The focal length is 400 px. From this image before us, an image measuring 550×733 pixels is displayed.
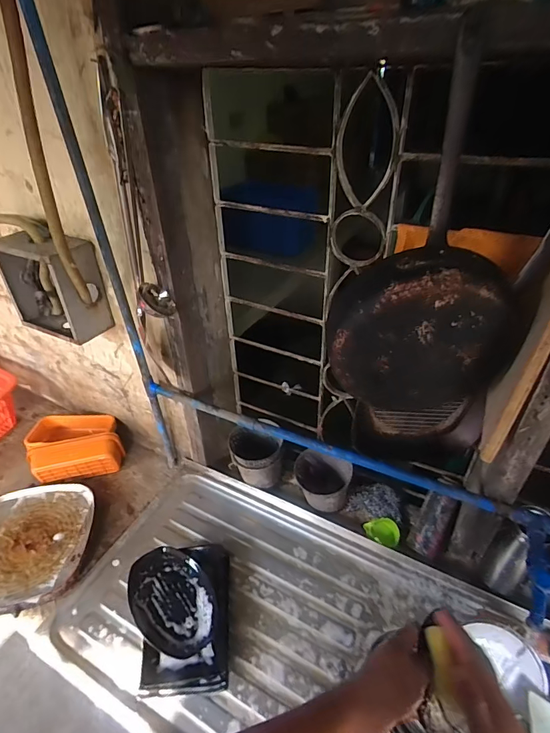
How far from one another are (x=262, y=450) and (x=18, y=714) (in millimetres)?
1168

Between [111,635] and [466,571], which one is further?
[466,571]

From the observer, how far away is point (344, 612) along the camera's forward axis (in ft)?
2.746

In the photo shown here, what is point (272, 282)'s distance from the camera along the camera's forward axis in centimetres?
186.3

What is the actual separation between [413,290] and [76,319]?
702 millimetres

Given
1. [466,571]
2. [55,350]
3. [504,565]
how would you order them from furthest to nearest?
[55,350], [466,571], [504,565]

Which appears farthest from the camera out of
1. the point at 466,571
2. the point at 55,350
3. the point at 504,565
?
the point at 55,350

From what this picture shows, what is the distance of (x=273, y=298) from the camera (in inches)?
74.94

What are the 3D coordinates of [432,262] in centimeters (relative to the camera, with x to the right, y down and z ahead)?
(18.1, -12.0, 46.6)

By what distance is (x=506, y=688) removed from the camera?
0.738 metres

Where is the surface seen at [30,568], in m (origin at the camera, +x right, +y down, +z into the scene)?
(-0.544, 0.449, 0.897)

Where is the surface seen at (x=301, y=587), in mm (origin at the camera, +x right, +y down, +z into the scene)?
(57, 478, 874)

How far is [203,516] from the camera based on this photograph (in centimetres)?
102.3

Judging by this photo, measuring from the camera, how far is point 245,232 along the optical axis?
2082 mm

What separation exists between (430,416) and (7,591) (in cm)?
95.6

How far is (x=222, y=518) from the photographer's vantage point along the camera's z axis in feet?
3.336

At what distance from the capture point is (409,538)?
90.3 centimetres

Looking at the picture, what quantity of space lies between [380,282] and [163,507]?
0.830 meters

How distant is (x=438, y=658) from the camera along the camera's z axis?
48.6 centimetres

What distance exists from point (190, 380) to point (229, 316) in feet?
0.609

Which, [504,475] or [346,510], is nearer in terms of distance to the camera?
[504,475]

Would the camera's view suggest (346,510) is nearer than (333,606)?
No

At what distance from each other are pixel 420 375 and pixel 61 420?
43.04 inches
